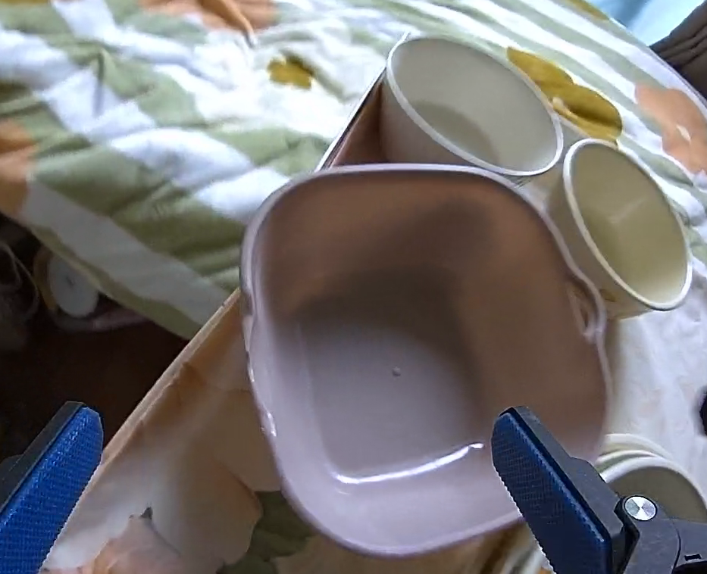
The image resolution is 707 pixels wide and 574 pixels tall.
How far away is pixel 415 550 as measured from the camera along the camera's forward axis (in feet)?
0.424

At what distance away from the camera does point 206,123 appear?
1.563 ft

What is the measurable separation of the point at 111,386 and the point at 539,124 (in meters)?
0.804

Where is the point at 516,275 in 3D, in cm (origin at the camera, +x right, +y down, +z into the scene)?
(7.8, -0.5, 21.6)

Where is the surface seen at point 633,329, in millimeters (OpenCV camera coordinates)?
(194, 29, 279)

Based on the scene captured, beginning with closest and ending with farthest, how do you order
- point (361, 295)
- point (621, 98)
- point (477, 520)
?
1. point (477, 520)
2. point (361, 295)
3. point (621, 98)

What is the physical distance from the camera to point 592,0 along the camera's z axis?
3.575ft

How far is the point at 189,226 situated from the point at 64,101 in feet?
0.732

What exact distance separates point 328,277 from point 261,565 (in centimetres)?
13.3

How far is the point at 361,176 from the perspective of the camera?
182 millimetres

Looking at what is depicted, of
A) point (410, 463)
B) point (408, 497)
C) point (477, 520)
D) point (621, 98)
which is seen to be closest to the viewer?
point (477, 520)

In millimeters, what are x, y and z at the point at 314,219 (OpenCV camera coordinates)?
(-16, -27, 188)

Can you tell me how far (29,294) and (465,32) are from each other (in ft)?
2.935

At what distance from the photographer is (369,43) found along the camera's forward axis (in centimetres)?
60.3

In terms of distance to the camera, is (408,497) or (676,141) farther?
(676,141)

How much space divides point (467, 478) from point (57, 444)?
0.164 meters

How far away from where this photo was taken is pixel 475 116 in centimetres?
29.3

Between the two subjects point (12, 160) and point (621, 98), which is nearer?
point (12, 160)

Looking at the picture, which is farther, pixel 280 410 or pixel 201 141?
pixel 201 141

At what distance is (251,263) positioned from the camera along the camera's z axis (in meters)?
0.154

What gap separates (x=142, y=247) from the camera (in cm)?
45.0

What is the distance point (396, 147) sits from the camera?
0.780ft

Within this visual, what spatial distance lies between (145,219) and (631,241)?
1.422ft
